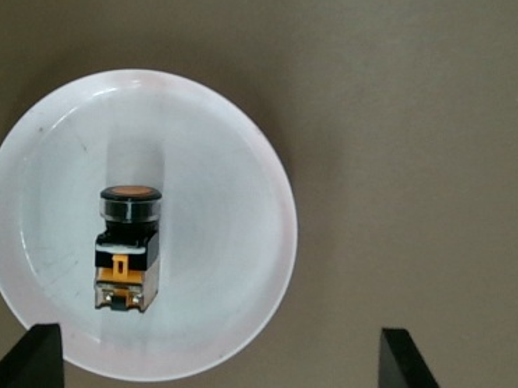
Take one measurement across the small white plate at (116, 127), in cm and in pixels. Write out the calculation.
Physical span ≈ 18.5 cm
Edges: (15, 125), (266, 323)
Span in pixels = √((266 − 15)² + (323 − 125)²) = 320 px
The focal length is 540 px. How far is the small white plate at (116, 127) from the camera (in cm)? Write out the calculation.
Depth = focal length × physical span / span in pixels = 540 × 18.5 / 320 = 31.2 cm
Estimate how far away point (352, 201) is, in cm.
32.3
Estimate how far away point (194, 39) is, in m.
0.317
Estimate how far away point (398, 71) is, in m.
0.312
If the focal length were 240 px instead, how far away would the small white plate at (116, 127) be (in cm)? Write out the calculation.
Depth = focal length × physical span / span in pixels = 240 × 18.5 / 320 = 13.9 cm
